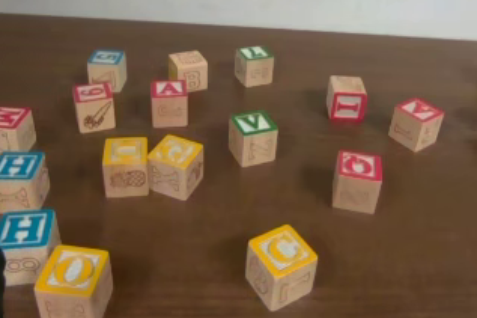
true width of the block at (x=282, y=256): 4.3 cm
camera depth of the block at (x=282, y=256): 27.7 cm
